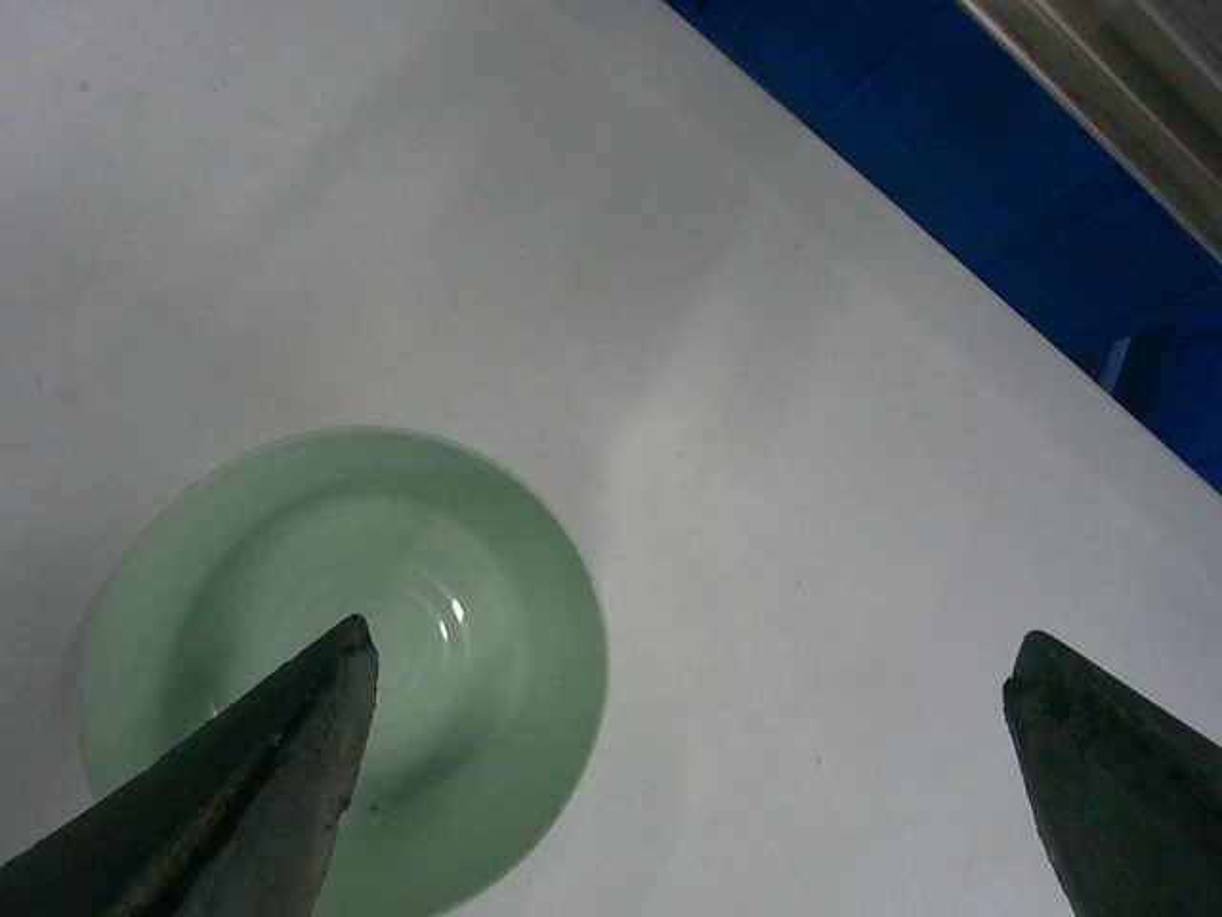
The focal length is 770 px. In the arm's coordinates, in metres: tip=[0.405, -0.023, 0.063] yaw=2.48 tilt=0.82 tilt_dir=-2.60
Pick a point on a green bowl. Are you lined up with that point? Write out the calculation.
Green bowl: at (432, 660)
Going straight down, the gripper lands at: (489, 647)
Offset right in the picture ≈ -0.016 m
Offset up in the picture ≈ -0.004 m
Picture right, in the arm's axes = (cos(yaw), sin(yaw)) = (cos(2.48), sin(2.48)) = (-0.789, 0.614)
Picture up, in the arm's axes = (-sin(yaw), cos(yaw)) = (-0.614, -0.789)
Move = offset right × picture right + offset up × picture up = -0.016 × (-0.789, 0.614) + (-0.004) × (-0.614, -0.789) = (0.015, -0.007) m
New position = tip + move = (0.405, -0.023) + (0.015, -0.007) = (0.420, -0.030) m
Length of the move = √(0.015² + (-0.007)²) = 0.017 m
Lined up (within 0.02 m)? 0.017 < 0.02, so yes
